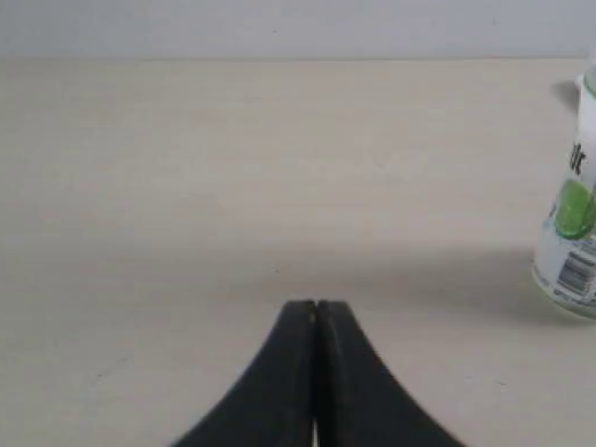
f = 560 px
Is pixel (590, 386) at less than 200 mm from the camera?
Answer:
No
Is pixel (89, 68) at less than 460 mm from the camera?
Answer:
No
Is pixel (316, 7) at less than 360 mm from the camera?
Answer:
No
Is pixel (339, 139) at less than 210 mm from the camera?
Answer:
No
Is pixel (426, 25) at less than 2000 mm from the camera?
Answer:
Yes
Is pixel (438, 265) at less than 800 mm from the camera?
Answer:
Yes
